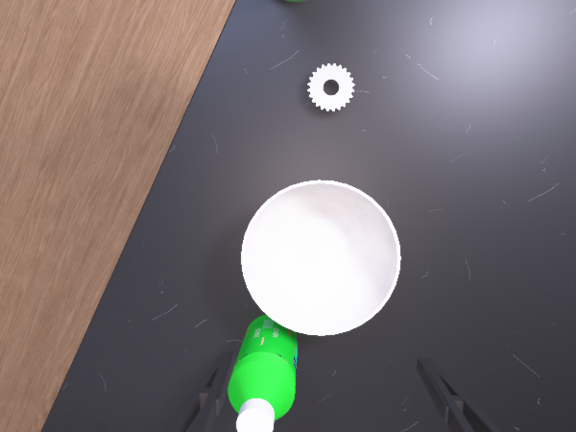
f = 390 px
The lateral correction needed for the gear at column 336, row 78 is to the right.
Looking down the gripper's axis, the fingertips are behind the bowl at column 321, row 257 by 30.9 cm.
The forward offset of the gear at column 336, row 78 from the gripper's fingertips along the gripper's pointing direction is 30.2 cm.
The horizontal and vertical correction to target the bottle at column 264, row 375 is 4.1 cm left and 12.8 cm down.
